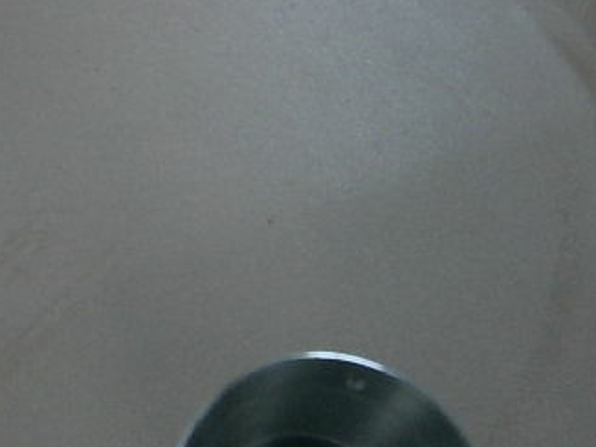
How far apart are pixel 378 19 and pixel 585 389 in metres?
0.147

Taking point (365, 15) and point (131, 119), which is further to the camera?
point (365, 15)

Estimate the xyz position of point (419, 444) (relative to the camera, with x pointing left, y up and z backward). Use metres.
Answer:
(-0.018, -0.033, -0.134)

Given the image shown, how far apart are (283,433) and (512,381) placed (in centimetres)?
13.5

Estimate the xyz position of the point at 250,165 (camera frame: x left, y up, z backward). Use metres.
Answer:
(0.016, 0.019, -0.281)

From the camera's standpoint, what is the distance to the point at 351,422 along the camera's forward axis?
141 mm

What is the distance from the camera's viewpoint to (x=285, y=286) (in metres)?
0.264

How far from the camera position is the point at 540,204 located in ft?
0.969

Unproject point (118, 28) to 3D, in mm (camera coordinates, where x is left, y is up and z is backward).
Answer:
(64, 70, -298)

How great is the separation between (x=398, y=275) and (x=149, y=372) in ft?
0.274

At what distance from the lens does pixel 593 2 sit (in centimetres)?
34.5

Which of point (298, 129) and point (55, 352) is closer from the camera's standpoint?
point (55, 352)

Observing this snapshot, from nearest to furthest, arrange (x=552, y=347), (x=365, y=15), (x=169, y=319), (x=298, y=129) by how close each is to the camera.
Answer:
(x=169, y=319) → (x=552, y=347) → (x=298, y=129) → (x=365, y=15)

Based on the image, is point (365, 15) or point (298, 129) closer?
point (298, 129)

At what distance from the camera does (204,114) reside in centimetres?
28.8

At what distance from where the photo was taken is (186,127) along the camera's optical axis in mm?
284

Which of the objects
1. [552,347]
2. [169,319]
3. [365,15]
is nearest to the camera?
[169,319]

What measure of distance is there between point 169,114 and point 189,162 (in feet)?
0.065

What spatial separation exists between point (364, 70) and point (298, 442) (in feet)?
0.614

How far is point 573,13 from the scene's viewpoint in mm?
341

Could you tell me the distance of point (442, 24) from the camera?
1.068ft

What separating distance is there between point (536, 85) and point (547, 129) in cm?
1.9

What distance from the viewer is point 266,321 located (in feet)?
0.843
